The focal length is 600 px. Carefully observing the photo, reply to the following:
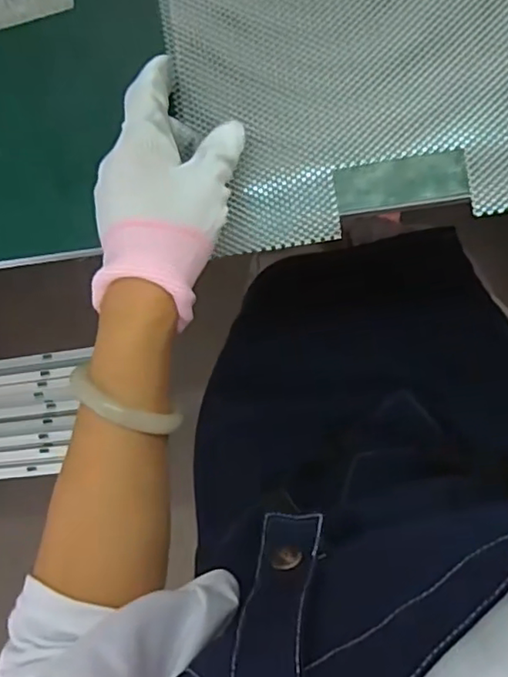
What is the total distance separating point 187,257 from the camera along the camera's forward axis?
29.7 centimetres

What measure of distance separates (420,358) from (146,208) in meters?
0.302

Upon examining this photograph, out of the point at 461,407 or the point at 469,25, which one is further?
the point at 461,407

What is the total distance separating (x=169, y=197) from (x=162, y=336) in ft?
0.233

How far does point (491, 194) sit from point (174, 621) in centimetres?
28.8

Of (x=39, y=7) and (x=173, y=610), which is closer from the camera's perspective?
(x=173, y=610)

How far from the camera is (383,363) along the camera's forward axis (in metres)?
0.515

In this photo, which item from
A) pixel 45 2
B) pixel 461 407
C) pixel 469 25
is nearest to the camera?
pixel 469 25

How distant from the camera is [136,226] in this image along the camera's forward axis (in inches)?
11.85

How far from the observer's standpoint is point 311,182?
359mm

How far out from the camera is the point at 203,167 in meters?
0.313

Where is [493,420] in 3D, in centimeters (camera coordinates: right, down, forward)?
(19.6, 6.7, 49.4)

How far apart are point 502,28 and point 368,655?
0.325m

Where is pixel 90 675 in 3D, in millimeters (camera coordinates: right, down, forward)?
(-66, 137, 246)

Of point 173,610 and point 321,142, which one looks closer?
point 173,610

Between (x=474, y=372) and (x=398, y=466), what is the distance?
4.03 inches

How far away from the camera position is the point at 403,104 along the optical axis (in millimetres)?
356

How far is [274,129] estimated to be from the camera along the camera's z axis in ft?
1.190

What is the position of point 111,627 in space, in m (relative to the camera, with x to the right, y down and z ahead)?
(-0.066, 0.133, 0.278)

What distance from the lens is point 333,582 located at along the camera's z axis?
252 mm

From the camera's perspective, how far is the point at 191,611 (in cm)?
31.5

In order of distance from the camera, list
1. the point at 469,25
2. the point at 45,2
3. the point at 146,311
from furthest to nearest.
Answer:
the point at 45,2, the point at 469,25, the point at 146,311
